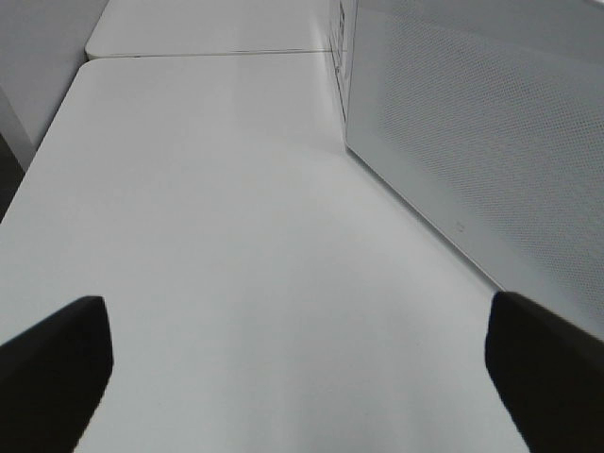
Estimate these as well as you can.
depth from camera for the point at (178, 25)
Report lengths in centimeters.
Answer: 71.9 cm
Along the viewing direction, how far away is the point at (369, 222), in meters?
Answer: 0.434 m
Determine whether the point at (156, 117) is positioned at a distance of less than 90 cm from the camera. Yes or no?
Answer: yes
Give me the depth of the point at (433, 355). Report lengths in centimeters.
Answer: 34.4 cm
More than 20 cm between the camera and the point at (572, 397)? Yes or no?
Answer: no
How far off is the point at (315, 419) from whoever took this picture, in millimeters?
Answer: 318 mm
